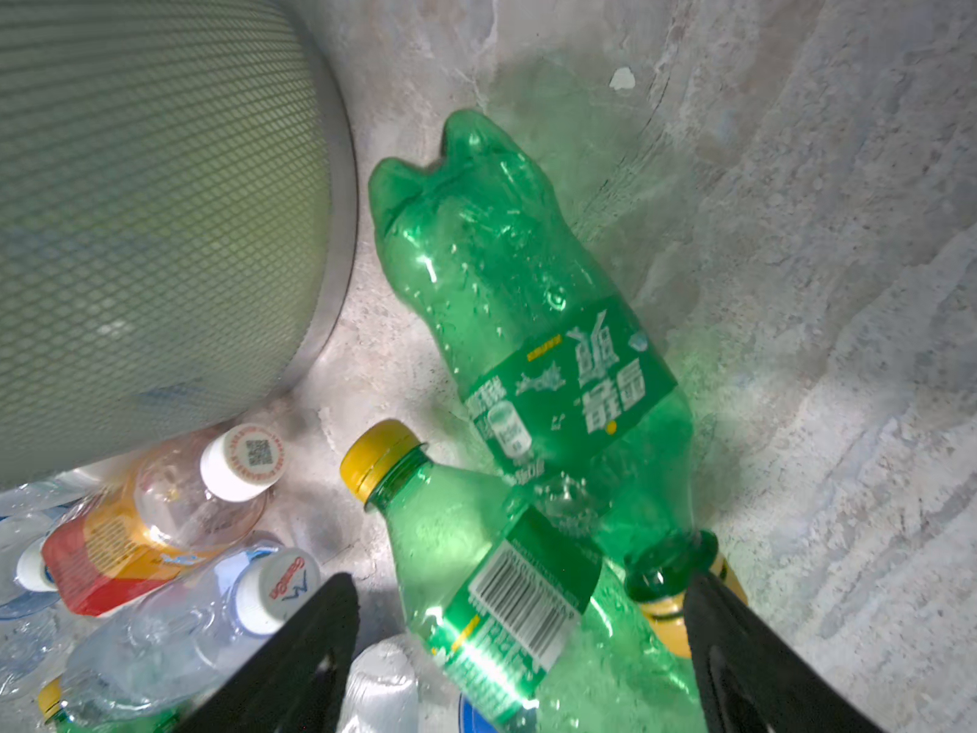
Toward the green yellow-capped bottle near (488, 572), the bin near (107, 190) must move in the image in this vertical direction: down.
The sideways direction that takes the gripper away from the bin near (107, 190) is right.
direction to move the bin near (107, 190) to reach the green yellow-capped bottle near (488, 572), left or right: right
